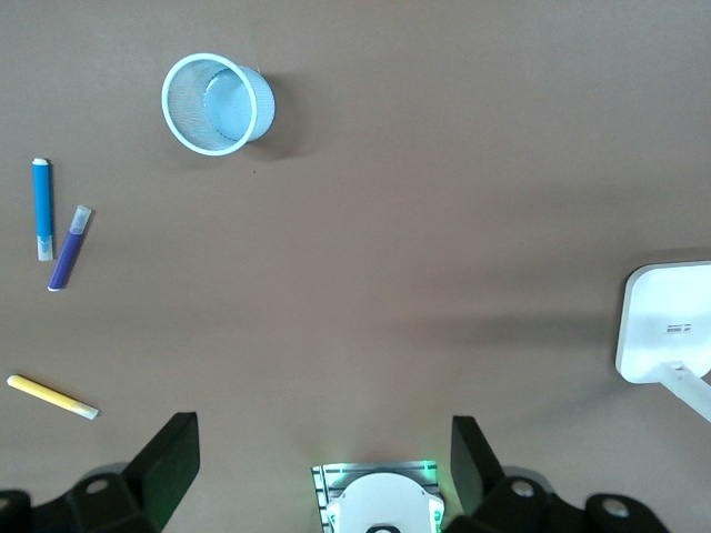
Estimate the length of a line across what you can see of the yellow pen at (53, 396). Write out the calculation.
Physical size ~ 13.4 cm
Edge pixels: (9, 378), (96, 415)
Size in the image = sqrt((96 - 9)**2 + (415 - 378)**2) = 95 px
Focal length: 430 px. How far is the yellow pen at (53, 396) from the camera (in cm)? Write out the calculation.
Distance from the camera = focal length * physical size / size in the image = 430 * 13.4 / 95 = 60.7 cm
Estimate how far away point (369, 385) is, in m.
0.620
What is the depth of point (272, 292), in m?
0.572
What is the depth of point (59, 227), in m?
0.552
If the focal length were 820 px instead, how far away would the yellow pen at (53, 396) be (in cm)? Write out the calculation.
Distance from the camera = focal length * physical size / size in the image = 820 * 13.4 / 95 = 115.7 cm
